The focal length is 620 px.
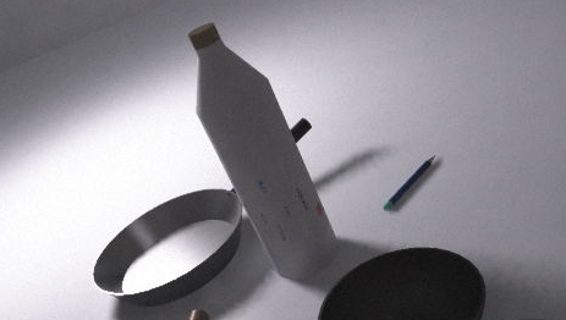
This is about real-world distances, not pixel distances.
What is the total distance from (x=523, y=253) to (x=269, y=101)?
12.18 inches

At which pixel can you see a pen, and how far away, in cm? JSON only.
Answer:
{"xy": [407, 185], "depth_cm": 82.2}

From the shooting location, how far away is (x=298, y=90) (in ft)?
4.348

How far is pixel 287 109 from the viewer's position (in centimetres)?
125.8

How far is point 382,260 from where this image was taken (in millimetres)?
637

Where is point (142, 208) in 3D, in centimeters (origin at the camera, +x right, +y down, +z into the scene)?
(-25.7, 8.8, 111.5)

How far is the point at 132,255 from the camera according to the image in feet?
3.104

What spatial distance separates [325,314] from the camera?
1.966ft

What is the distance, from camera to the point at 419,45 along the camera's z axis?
1.274 metres

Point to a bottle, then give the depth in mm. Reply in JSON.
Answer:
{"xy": [260, 159], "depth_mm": 673}

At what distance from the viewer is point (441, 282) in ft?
2.006

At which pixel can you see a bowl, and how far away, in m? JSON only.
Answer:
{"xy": [402, 312], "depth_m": 0.621}

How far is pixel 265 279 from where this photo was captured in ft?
2.535

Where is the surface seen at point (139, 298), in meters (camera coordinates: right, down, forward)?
(-0.188, 0.182, 0.794)
